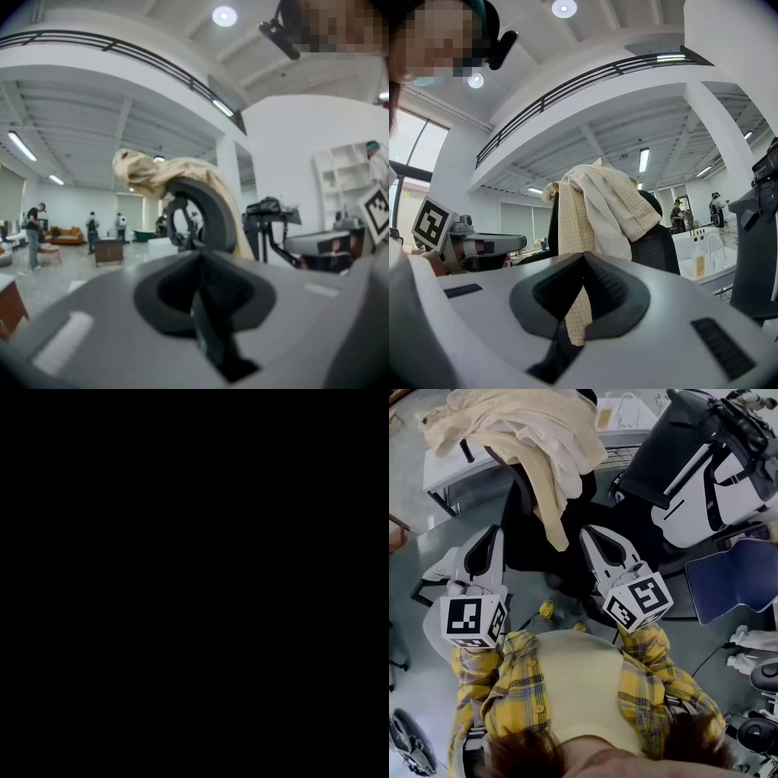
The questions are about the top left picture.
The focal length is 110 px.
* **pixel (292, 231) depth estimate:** 1.49 m
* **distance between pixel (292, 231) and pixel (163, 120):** 2.81 m
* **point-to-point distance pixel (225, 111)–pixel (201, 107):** 1.45 m
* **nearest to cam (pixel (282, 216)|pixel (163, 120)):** pixel (282, 216)
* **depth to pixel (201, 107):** 1.36 m
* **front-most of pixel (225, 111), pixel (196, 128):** pixel (196, 128)
